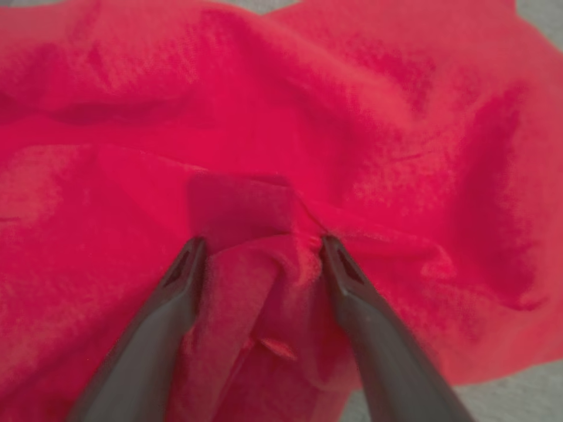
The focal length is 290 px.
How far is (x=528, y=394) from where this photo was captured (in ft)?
0.365

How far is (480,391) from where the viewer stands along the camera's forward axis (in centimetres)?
10.9

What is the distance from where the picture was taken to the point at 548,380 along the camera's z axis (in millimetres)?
112

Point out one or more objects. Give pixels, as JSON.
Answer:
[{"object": "garment", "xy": [423, 147]}]

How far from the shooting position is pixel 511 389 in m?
0.111
